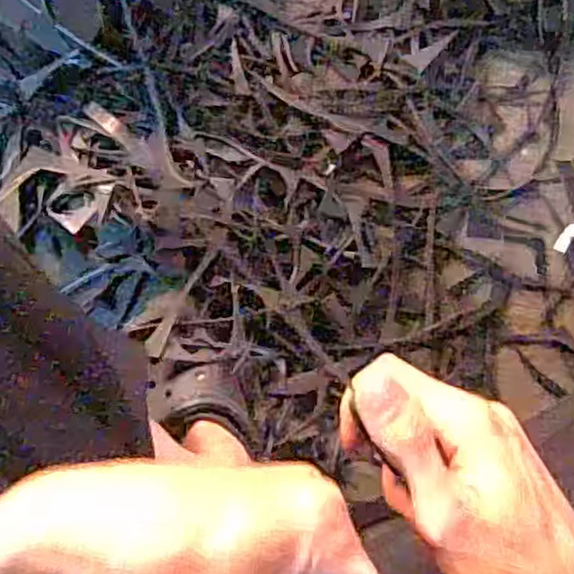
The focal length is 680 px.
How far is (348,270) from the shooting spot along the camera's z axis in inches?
25.95

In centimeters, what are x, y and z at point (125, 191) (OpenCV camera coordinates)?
(-14.6, -8.8, 61.7)

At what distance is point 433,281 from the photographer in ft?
2.238

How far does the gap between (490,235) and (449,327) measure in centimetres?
10.1

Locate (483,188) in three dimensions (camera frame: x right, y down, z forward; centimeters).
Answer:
(20.1, -10.2, 68.6)

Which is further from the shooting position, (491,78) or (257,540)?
(491,78)

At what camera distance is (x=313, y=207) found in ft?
2.147

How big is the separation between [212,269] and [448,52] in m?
0.324

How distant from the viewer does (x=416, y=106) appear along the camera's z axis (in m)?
0.670

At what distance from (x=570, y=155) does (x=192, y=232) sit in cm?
39.9

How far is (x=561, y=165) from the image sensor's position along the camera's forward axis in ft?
2.279

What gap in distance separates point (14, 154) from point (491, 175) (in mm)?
466

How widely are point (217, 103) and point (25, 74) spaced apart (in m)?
0.178

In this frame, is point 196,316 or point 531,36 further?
point 531,36

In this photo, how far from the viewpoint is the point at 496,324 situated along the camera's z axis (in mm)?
687

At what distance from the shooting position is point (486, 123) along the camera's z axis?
0.683 metres

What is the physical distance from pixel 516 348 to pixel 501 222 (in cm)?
12.5

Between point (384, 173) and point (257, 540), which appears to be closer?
point (257, 540)

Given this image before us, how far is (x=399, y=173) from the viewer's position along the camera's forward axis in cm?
67.1

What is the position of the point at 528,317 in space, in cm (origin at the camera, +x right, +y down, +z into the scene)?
(24.0, 2.7, 68.6)

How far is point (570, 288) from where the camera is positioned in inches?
27.06

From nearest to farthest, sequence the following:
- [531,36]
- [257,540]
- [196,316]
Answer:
[257,540] < [196,316] < [531,36]

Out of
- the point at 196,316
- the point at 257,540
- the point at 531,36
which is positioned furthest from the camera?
the point at 531,36
